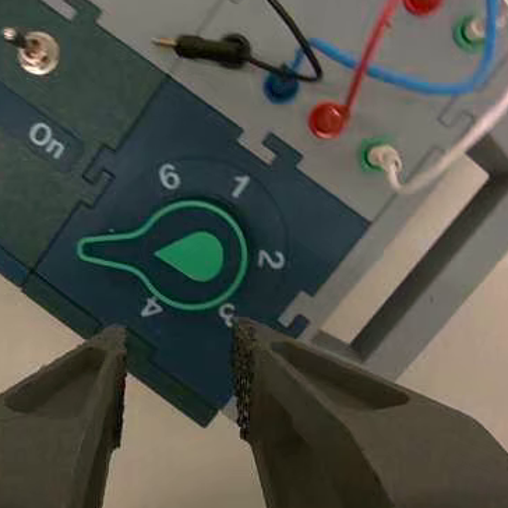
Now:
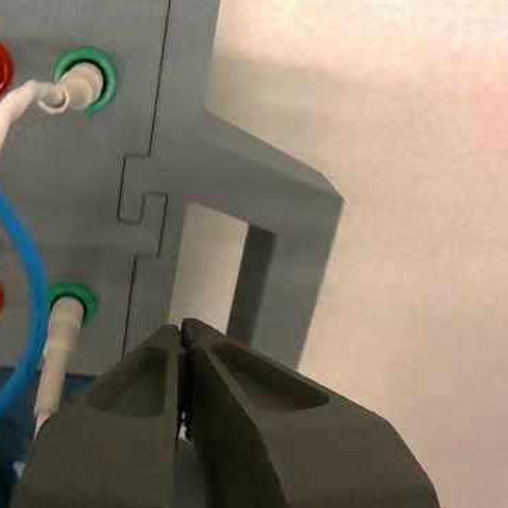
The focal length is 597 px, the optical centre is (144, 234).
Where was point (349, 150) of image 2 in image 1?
hidden
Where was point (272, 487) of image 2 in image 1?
on the gripper
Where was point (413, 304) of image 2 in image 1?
out of view
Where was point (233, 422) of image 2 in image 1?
on the gripper
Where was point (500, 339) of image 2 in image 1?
out of view
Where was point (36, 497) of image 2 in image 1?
on the gripper
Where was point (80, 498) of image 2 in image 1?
on the gripper
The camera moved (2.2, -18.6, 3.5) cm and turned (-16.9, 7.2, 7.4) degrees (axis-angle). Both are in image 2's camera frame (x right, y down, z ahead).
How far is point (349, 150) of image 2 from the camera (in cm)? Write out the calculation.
In image 1: hidden, so can't triangulate
Estimated depth: about 23.8 cm
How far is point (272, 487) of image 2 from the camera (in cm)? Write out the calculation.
In image 1: it moves with the camera, so can't triangulate
Estimated depth: about 7.4 cm
